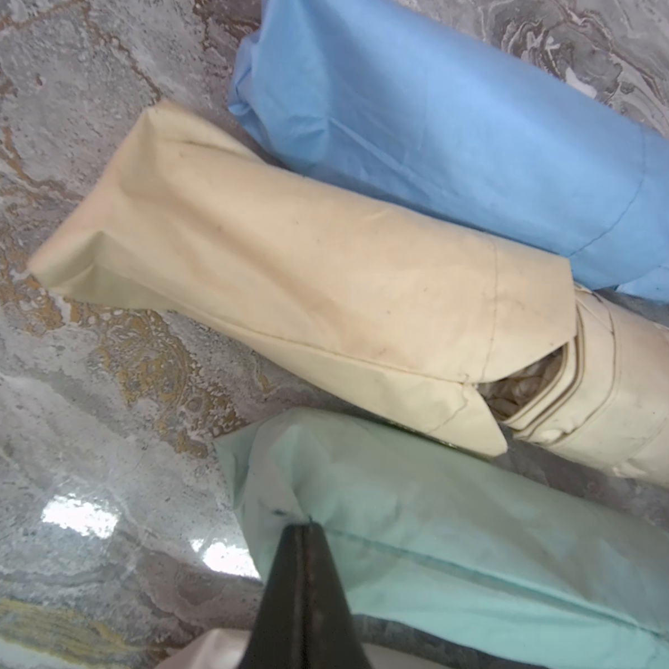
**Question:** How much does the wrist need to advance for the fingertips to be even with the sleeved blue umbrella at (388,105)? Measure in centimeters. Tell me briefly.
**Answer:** 7.1 cm ahead.

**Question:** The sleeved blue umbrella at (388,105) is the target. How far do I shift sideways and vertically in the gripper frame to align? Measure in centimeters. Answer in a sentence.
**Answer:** The gripper should go 2.6 cm to the right and 9.3 cm up.

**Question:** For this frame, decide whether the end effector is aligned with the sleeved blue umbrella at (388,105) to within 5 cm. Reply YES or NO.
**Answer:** NO.

